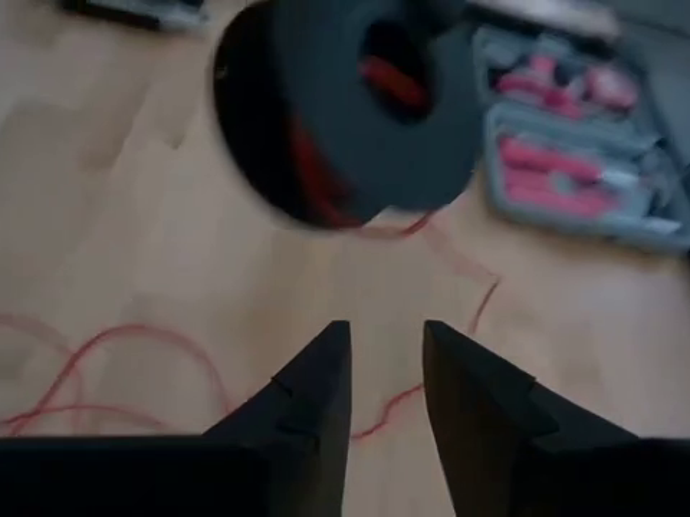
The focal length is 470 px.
farther from camera: the spool at (339,117) or pixel (178,246)? -> Pixel (178,246)
Is it pixel (42,112) or pixel (541,102) that's farther from the camera? -> Pixel (541,102)
the depth at pixel (575,68)? -> 53.3 centimetres
In this photo, does pixel (337,249) lie less than 20 centimetres from the point the shot was taken from? -> No
Where along the depth axis is pixel (342,351), counting from the camera? -> 8.5 centimetres
what depth is pixel (354,257) at -> 35.2 centimetres
What is the distance between pixel (575,68) and the spool at (339,117), measured point to point? -> 54.5 centimetres
